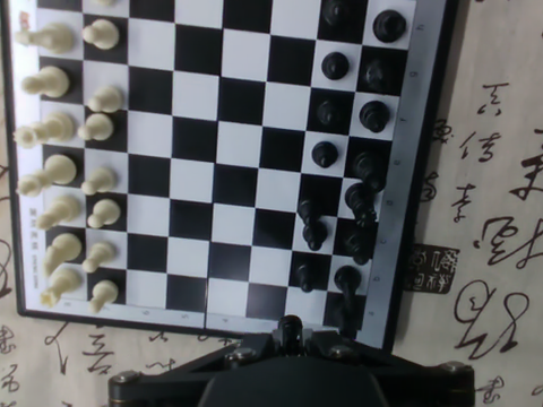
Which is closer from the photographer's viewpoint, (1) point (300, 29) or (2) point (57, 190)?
(1) point (300, 29)

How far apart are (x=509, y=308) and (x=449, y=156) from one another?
101 mm

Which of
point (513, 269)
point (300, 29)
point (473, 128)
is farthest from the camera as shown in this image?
point (513, 269)

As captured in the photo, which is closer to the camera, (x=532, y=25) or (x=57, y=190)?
(x=532, y=25)

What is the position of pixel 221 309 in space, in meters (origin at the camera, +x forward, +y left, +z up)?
(0.296, 0.029, -0.061)

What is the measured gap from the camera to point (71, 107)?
266 mm

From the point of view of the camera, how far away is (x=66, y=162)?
0.27 metres

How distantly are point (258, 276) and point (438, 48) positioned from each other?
0.499 ft

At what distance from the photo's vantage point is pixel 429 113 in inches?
9.92

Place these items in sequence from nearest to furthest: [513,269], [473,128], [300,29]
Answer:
[300,29], [473,128], [513,269]

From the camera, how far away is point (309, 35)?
24.5 centimetres

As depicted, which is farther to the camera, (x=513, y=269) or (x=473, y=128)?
(x=513, y=269)

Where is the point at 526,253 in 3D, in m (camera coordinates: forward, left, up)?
(0.284, -0.145, -0.029)

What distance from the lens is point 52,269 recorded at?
269 mm

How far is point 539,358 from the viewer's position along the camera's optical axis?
0.30 m

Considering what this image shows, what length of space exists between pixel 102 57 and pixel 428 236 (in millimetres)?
196

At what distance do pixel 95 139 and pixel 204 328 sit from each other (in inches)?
4.79

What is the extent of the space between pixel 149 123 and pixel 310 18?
9.6 cm

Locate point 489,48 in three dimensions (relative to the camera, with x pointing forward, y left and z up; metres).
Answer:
(0.252, -0.110, 0.078)

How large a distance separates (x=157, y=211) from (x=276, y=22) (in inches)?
4.61

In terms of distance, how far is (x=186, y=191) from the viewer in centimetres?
27.5

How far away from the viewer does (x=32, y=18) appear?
254 millimetres

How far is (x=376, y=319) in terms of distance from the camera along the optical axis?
0.29 meters
